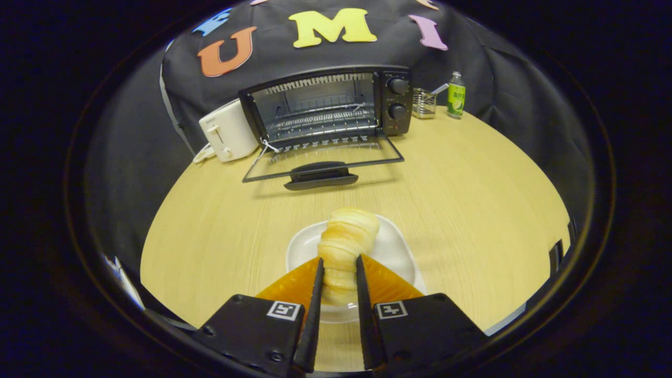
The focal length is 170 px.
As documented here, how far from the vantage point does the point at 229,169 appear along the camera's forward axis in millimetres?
368

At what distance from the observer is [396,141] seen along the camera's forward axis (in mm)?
347

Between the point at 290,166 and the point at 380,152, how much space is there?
18.4 cm

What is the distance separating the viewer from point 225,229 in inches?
8.90

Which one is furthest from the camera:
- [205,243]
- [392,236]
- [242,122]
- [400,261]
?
[242,122]

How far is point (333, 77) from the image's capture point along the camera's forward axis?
0.246 meters

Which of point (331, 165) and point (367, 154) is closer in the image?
point (331, 165)

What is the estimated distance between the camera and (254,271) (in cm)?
16.9

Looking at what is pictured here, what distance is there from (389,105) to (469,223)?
0.913ft

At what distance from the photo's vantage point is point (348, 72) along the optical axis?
0.759 ft

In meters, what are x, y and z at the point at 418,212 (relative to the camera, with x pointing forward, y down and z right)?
(0.199, 0.034, 0.106)

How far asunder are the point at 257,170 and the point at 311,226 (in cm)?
22.1

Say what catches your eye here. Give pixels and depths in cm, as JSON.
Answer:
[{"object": "toaster oven", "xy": [326, 104], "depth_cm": 45.6}, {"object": "ridged bread roll", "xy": [347, 236], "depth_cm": 13.8}, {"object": "white plate", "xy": [400, 252], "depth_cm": 16.1}, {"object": "wooden table", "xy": [474, 183], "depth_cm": 21.1}]

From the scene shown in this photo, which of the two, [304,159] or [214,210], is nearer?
[214,210]

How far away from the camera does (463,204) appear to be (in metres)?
0.190

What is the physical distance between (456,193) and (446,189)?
1.8cm

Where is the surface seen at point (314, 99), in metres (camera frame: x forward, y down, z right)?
(0.453, -0.317, -0.067)

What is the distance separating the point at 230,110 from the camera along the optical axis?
0.277 metres
